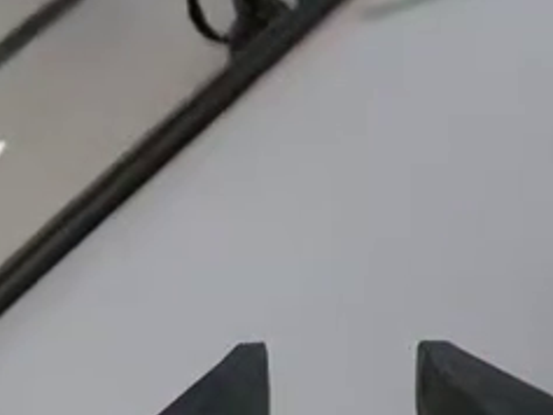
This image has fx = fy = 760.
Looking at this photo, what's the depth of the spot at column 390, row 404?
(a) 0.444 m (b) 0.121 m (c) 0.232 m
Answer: a
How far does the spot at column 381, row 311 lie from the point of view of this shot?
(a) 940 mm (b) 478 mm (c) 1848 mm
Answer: b
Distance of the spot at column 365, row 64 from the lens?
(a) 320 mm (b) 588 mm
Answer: b
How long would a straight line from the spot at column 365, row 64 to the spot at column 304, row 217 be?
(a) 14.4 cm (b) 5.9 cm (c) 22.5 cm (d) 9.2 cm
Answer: a
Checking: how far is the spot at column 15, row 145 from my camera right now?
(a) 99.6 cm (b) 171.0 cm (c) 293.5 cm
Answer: b
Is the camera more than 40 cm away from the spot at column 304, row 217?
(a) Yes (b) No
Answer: a
